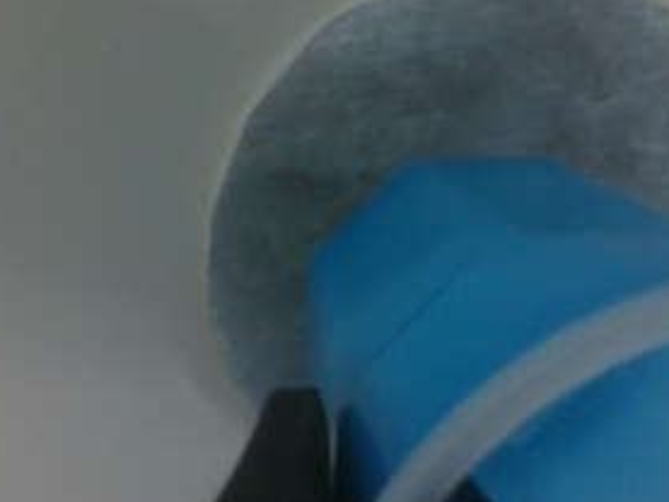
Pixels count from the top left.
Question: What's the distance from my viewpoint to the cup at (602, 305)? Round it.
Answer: I'd estimate 0.19 meters.

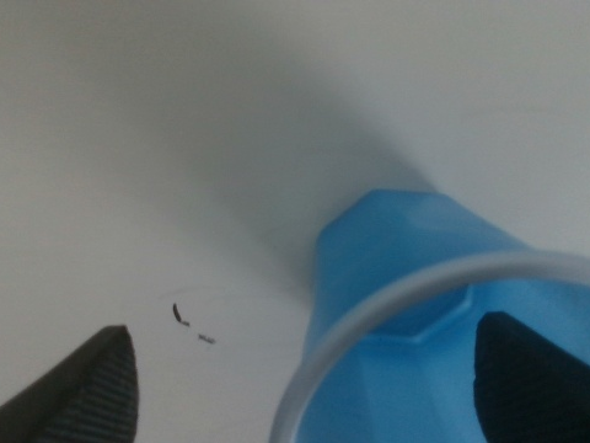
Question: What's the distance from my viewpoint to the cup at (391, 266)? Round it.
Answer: I'd estimate 0.16 meters.

